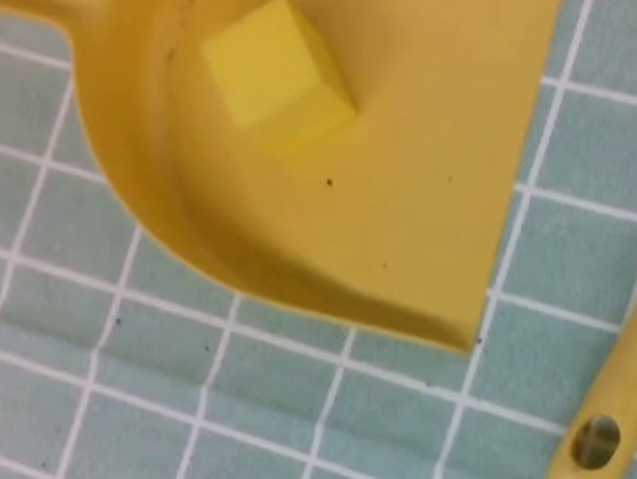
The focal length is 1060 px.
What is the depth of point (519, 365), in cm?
38.6
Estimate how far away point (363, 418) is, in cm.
39.7
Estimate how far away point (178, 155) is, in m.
0.421
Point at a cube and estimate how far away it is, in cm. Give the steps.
Position in the image: (270, 62)
Opposite edges: (227, 107), (327, 51)
Span in pixels = sqrt((327 - 227)^2 + (107 - 51)^2) = 115 px
Actual span: about 4.2 cm
Depth = focal length * actual span / span in pixels = 1060 * 4.2 / 115 = 38.7 cm
